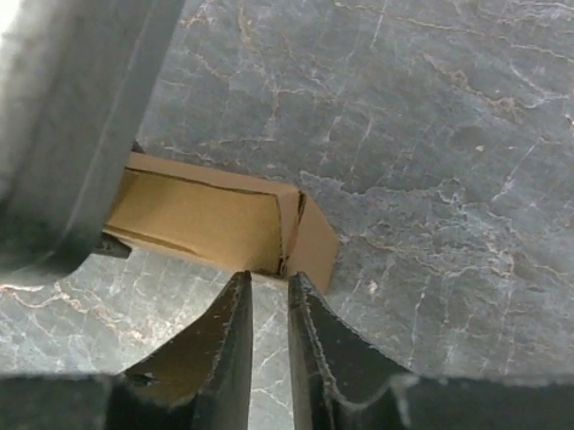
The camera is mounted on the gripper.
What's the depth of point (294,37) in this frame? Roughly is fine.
10 in.

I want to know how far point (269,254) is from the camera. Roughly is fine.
6 in.

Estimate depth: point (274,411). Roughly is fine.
9 in.

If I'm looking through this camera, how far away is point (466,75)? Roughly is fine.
9 in.

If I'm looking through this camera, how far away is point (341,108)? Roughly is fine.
9 in.

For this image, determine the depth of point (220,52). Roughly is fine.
10 in.

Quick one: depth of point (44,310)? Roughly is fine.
10 in.

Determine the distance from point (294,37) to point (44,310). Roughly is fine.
7 in.

